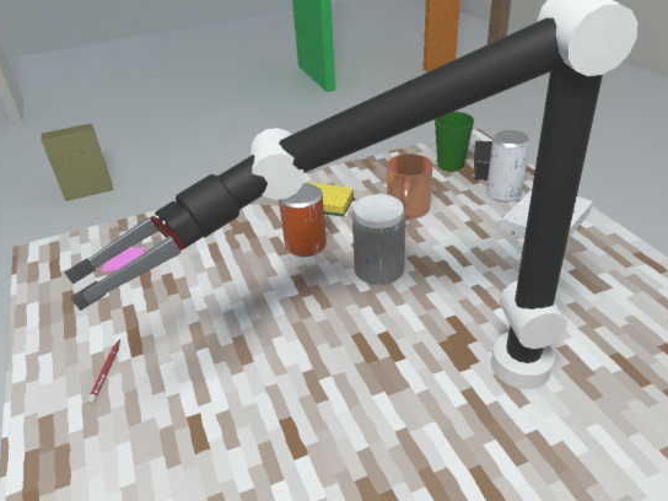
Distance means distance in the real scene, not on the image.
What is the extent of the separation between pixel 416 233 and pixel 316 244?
187mm

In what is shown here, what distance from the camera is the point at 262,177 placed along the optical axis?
2.118 feet

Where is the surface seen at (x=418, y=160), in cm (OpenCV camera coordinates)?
(15.8, -17.0, 107.6)

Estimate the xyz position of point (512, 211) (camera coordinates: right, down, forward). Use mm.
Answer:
(320, -69, 1024)

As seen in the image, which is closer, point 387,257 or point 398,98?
point 398,98

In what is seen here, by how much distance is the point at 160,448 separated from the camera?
70.9 centimetres

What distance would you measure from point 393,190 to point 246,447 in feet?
1.757

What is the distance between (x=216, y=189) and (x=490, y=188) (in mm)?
639

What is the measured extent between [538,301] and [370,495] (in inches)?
11.60

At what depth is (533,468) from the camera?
66.1 centimetres

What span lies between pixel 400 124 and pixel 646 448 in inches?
18.78

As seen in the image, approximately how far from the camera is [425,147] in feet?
4.210

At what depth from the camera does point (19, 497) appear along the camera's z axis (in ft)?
2.190

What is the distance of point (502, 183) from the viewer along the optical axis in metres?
1.069

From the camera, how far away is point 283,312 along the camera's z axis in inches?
34.96

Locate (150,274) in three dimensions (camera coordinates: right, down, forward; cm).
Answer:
(-31.3, 4.1, 98.0)

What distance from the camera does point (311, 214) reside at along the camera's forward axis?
3.085ft

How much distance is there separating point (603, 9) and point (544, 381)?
466mm

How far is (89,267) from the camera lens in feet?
2.117
